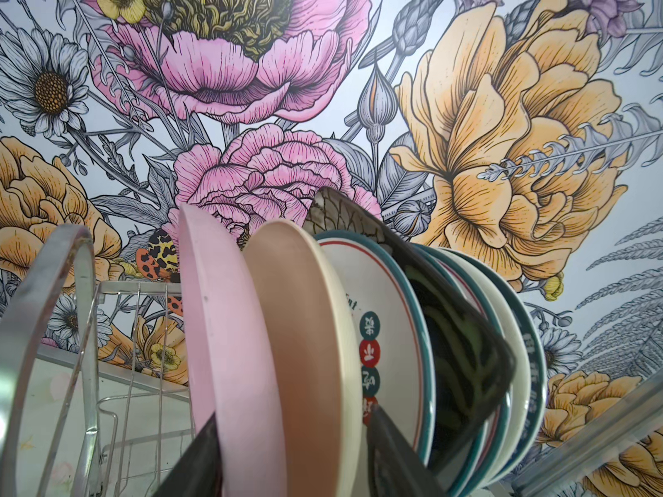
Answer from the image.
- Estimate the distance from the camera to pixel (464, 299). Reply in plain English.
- Along the camera's viewing axis, pixel (464, 299) is 14.0 cm out.
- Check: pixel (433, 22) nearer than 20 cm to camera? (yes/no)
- no
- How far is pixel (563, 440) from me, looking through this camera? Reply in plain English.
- The camera depth at pixel (563, 440) is 62.8 cm.
